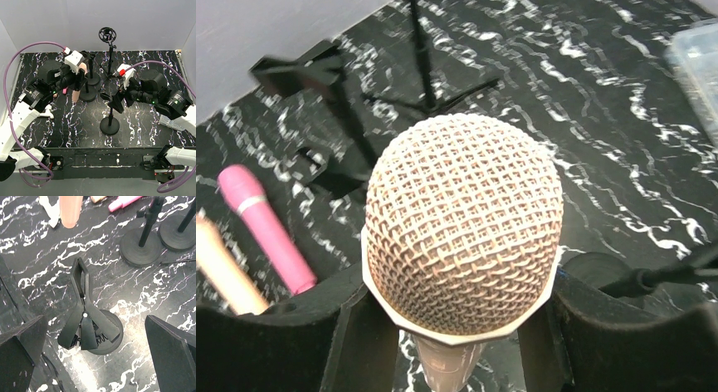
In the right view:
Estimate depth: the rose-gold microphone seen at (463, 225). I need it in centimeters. 6.7 centimeters
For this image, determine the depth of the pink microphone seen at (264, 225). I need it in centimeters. 46.6 centimeters
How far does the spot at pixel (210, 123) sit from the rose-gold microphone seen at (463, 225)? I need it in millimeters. 646 millimeters
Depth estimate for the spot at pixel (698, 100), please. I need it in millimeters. 519 millimeters
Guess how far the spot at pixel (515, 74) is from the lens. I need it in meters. 0.573 meters
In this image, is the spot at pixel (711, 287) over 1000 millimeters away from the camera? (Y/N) N
